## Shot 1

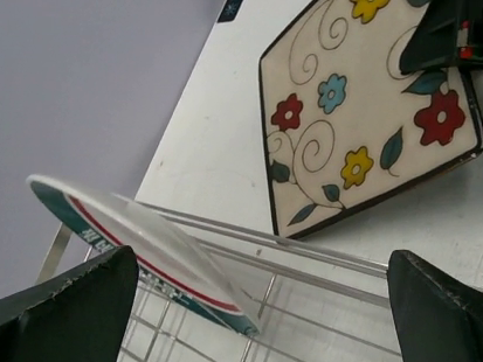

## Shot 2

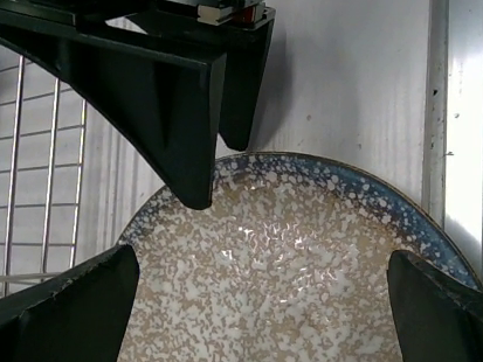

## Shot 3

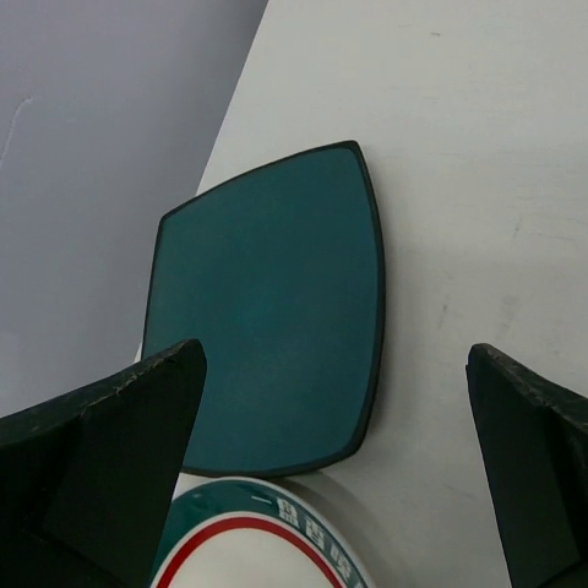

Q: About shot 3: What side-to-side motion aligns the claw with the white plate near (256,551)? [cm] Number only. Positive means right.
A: -4.4
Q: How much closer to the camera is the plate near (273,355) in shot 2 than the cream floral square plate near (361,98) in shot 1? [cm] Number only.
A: 9.8
